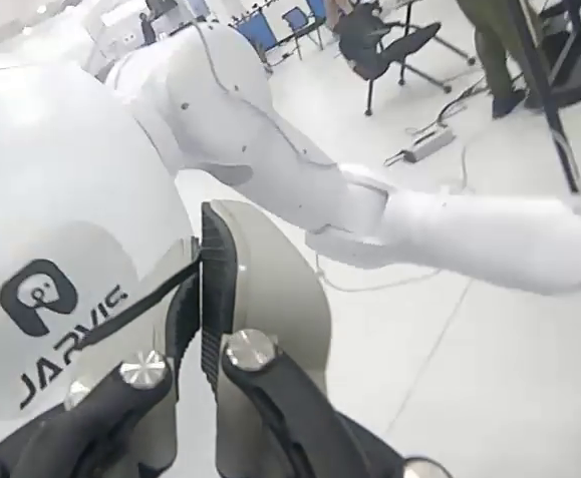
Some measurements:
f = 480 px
**Question:** camera to pixel 457,374 longer than camera to pixel 235,155? Write 1 for yes and 0 for no.
**Answer:** 1

**Question:** How much distance separates the camera from pixel 255,121?
**Answer:** 42.2 centimeters

**Question:** Please estimate how far pixel 235,155 lies from pixel 255,121.
**Answer:** 3.4 centimeters

**Question:** Which is nearer to the camera, would you say: pixel 377,291 or pixel 296,145?
**Answer:** Pixel 296,145

**Question:** how far apart pixel 377,291 and pixel 296,145
**Answer:** 165.5 centimeters

**Question:** What depth would a depth sensor at the camera report for pixel 83,138?
**Answer:** 25.9 centimeters

